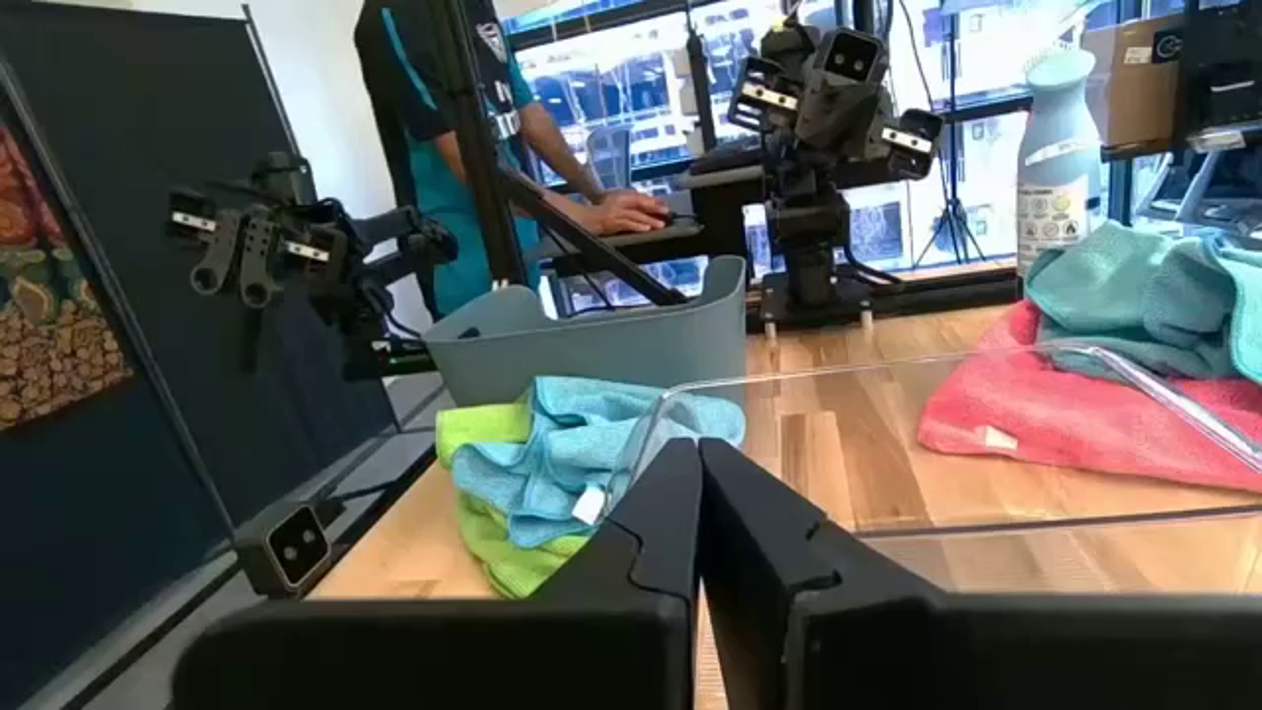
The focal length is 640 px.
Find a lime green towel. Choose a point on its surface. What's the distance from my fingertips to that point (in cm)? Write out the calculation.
Where the fingertips would meet: pixel (705, 463), depth ≈ 10.9 cm
Lime green towel: pixel (493, 423), depth ≈ 49.5 cm
Forward = object depth - fingertip depth = 49.5 - 10.9 = 38.6 cm
Right of the fingertips ≈ -12.6 cm
Down from the fingertips ≈ 3.5 cm
Total distance = √(forward² + right² + down²) = √(38.6² + (-12.6)² + 3.5²) = 40.8 cm
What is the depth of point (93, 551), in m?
1.840
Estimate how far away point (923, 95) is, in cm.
339.0
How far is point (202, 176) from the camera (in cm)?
217.7
